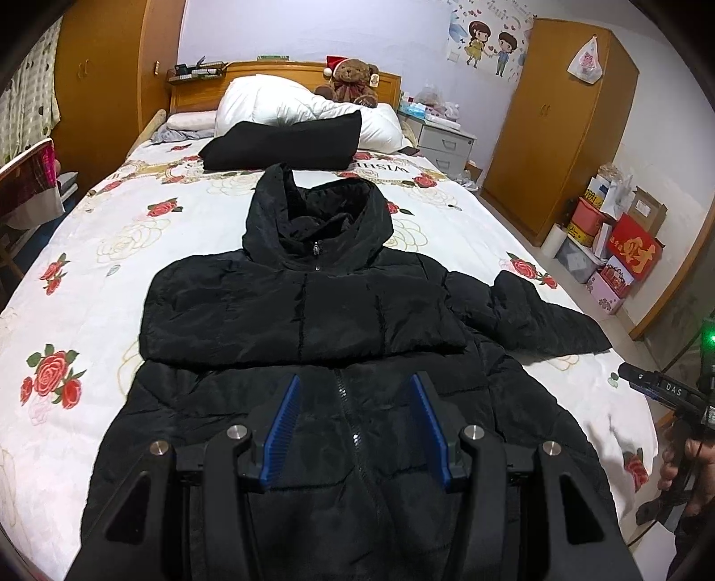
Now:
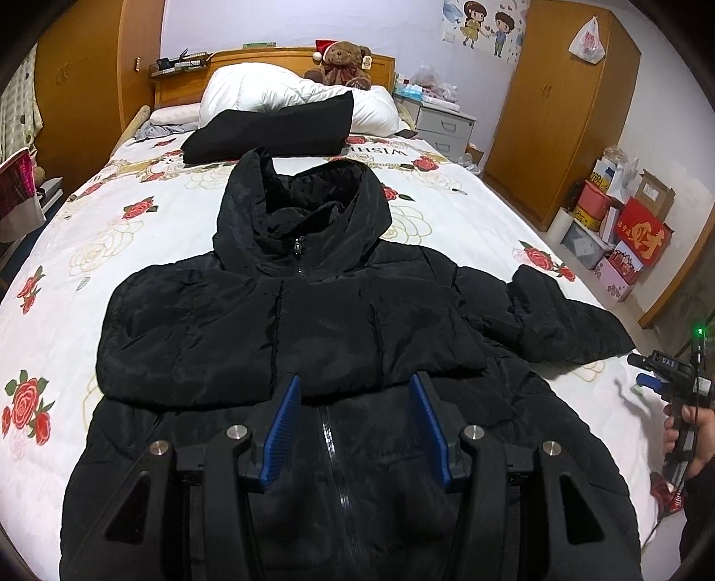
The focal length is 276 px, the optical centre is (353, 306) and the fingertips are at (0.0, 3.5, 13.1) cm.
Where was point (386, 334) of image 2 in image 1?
[388, 317]
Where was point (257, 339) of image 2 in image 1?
[288, 315]
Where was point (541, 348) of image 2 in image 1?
[515, 336]
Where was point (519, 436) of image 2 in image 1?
[495, 401]
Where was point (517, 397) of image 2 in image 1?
[492, 371]
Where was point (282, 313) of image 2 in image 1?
[307, 297]
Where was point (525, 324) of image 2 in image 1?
[501, 316]
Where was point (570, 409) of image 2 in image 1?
[539, 384]
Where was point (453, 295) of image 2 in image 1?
[442, 291]
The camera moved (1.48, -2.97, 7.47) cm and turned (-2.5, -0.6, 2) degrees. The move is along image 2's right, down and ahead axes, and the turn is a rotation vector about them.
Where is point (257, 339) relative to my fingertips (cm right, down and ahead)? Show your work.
Match in image 1: (288, 315)
Lens distortion: too large to triangulate
Depth by eye ~ 23.2 cm
Right of the camera ~ -8.4 cm
Down from the camera ~ 2.9 cm
Offset = (right, down, depth) - fingertips = (-8.4, 2.9, 23.2) - (0.0, 3.5, 13.1) = (-8.4, -0.6, 10.1) cm
If I closed now, would that point be between the fingertips? no
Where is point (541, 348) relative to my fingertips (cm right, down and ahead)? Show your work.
Match in image 1: (515, 336)
Lens distortion: too large to triangulate
Depth by eye ~ 27.2 cm
Right of the camera ~ 22.6 cm
Down from the camera ~ 5.1 cm
Offset = (right, down, depth) - fingertips = (22.6, 5.1, 27.2) - (0.0, 3.5, 13.1) = (22.6, 1.6, 14.1) cm
If I closed now, would that point be between the fingertips? no
